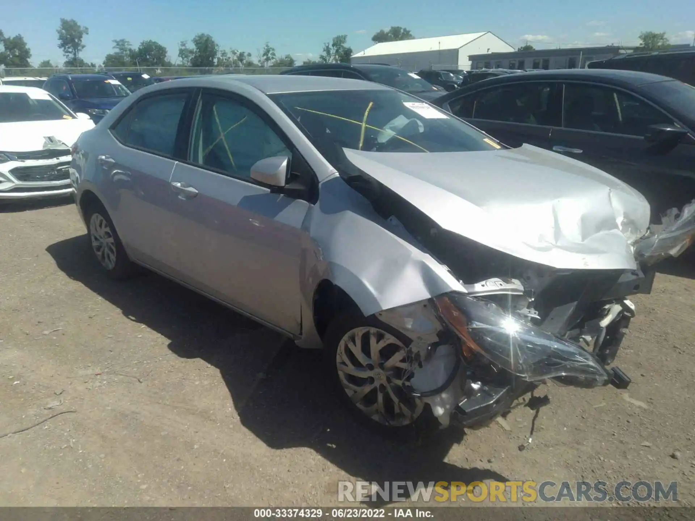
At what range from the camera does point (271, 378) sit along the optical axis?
3627 mm

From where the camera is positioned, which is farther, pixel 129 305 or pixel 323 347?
pixel 129 305

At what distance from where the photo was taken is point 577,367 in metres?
2.38

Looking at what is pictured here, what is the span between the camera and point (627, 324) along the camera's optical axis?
311cm

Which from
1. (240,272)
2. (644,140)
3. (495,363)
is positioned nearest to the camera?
(495,363)

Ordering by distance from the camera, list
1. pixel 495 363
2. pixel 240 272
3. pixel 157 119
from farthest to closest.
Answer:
1. pixel 157 119
2. pixel 240 272
3. pixel 495 363

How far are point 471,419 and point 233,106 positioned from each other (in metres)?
2.49

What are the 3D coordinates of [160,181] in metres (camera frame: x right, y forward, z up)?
(-1.33, 4.08, 0.56)

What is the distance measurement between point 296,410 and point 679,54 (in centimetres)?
802

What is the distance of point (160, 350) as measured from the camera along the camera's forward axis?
3.96 metres

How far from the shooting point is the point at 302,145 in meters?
3.28

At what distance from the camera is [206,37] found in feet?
173

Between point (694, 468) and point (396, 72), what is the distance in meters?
11.3

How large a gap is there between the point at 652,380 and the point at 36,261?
5.50 m

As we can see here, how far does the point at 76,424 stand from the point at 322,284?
5.23ft

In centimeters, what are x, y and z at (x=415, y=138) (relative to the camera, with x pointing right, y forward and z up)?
(45, 383, 82)

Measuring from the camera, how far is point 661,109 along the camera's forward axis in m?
5.26

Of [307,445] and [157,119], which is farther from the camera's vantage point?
[157,119]

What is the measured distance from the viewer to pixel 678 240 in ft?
10.5

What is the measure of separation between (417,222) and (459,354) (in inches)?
26.6

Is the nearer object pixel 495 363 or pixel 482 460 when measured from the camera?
pixel 495 363

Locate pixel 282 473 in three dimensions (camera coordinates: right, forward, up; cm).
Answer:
(-32, 281, -105)

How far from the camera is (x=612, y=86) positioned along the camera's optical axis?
5.55 meters
